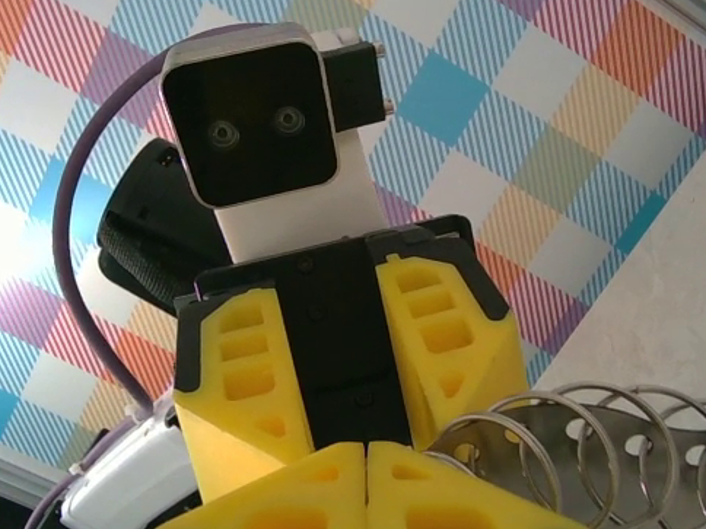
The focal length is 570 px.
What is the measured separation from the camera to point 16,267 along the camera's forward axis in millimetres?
767

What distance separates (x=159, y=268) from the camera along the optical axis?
240 millimetres

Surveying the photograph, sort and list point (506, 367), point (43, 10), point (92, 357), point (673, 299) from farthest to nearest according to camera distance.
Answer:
point (92, 357) > point (43, 10) > point (673, 299) > point (506, 367)

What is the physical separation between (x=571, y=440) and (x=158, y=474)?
29.6cm

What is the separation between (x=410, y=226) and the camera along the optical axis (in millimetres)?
178

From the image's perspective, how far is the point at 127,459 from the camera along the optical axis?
34.7 centimetres

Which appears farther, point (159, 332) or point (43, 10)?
point (159, 332)

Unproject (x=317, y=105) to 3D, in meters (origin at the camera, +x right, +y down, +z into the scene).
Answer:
(-0.010, -0.043, 0.156)

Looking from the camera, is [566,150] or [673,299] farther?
[566,150]

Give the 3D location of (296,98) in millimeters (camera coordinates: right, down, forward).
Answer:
(-15, -45, 154)

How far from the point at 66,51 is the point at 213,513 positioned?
75.8 cm

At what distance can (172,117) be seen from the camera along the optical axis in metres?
0.151

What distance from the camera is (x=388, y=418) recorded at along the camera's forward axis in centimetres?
17.6

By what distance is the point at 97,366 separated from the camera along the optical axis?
2.663 feet

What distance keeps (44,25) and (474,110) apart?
53.1 centimetres

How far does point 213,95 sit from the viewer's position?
14.9 centimetres

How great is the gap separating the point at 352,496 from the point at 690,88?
2.661ft
